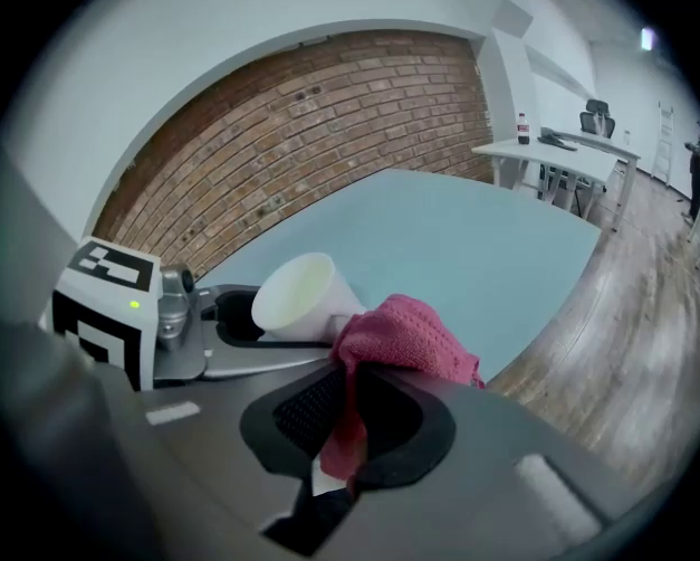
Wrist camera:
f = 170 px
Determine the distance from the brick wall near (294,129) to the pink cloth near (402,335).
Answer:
81.1 cm.
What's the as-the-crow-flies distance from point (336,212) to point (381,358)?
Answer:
48.8 cm.
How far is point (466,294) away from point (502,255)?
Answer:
8.4 cm.
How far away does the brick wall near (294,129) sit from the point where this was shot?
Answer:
52.1 cm.
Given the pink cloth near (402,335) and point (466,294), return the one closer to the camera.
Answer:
The pink cloth near (402,335).
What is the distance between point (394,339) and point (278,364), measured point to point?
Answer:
6.8 cm.
